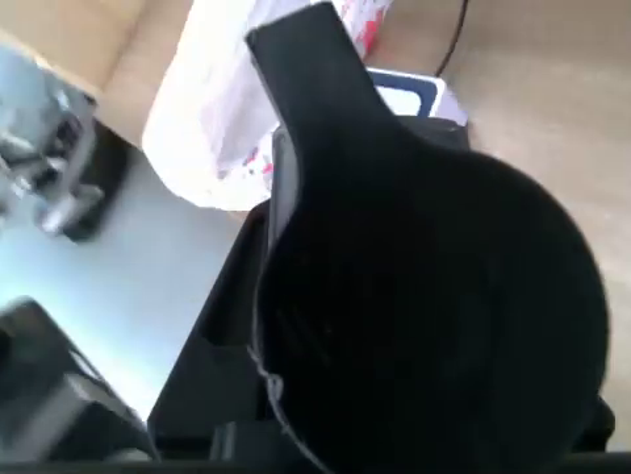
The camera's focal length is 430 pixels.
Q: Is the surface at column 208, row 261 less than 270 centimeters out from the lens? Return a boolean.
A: true
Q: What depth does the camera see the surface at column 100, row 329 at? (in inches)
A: roughly 72.0 inches
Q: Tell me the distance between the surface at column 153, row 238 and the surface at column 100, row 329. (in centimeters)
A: roughly 45.0 centimeters
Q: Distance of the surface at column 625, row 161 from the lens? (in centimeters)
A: roughly 32.8 centimeters
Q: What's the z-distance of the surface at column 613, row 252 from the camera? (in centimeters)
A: roughly 31.3 centimeters
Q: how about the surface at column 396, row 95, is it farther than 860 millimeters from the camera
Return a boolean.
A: false
